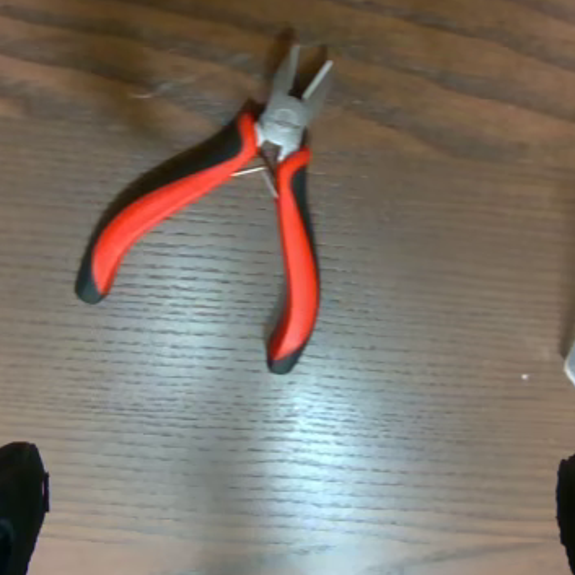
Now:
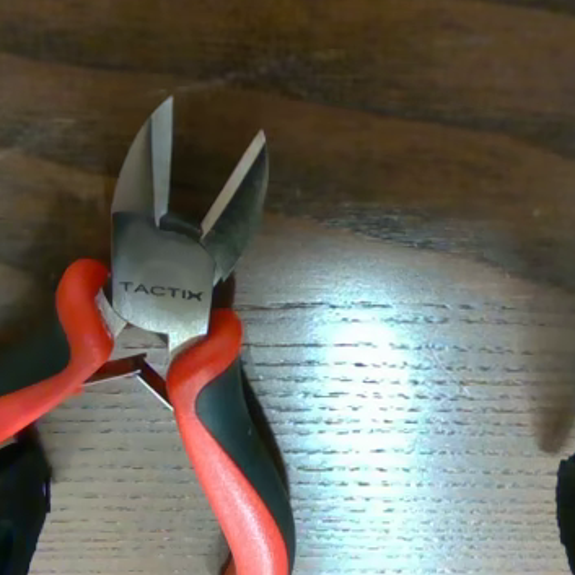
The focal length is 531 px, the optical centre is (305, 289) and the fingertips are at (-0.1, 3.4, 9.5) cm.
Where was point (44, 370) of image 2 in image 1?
[225, 157]
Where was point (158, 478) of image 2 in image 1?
[248, 259]
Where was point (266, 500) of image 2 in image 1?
[310, 254]
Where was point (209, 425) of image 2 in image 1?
[291, 193]
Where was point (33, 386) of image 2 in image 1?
[219, 165]
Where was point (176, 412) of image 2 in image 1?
[277, 190]
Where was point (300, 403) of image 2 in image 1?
[327, 213]
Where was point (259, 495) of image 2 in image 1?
[308, 249]
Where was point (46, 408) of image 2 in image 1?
[219, 181]
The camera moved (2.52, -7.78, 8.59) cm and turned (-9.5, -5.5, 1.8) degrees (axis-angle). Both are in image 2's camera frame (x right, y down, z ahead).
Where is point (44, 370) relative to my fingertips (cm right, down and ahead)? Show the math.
In image 1: (225, 157)
Lens distortion: small
Corrected for the turn = (225, 157) rotated by (9.5, 5.5, -1.8) degrees = (268, 62)
Shift in y = 62 - 370 = -308 px
Pixels from centre = 62 - 289 = -227 px
Depth = (focal length * move down - pixels from centre * move ahead) / shift = (531 * (-7.78) - (-227) * 8.59) / (-308) = (-4131.18 - (-1949.93)) / (-308) = -2181.25 / (-308) = 7.1 cm
Right of the camera = (x - centre x) * depth / focal length = (44 - 305) * 7.1 / 531 = -3.5 cm
Down from the camera = (y - centre y) * depth / focal length = (370 - 289) * 7.1 / 531 = 1.1 cm
From the fingertips = (right, down, depth) - fingertips = (-3.5, 1.1, 7.1) - (-0.1, 3.4, 9.5) = (-3.4, -2.3, -2.4) cm
Between the fingers? no
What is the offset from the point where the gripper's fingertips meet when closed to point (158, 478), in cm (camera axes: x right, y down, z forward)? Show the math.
In image 1: (248, 259)
Lens distortion: small
Corrected for the turn = (248, 259) rotated by (9.5, 5.5, -1.8) degrees = (296, 170)
Shift in y = 170 - 478 = -308 px
Pixels from centre = 170 - 289 = -119 px
Depth = (focal length * move down - pixels from centre * move ahead) / shift = (531 * (-7.78) - (-119) * 8.59) / (-308) = (-4131.18 - (-1022.21)) / (-308) = -3108.97 / (-308) = 10.1 cm
Right of the camera = (x - centre x) * depth / focal length = (158 - 305) * 10.1 / 531 = -2.8 cm
Down from the camera = (y - centre y) * depth / focal length = (478 - 289) * 10.1 / 531 = 3.6 cm
From the fingertips = (right, down, depth) - fingertips = (-2.8, 3.6, 10.1) - (-0.1, 3.4, 9.5) = (-2.7, 0.2, 0.6) cm
Between the fingers? maybe
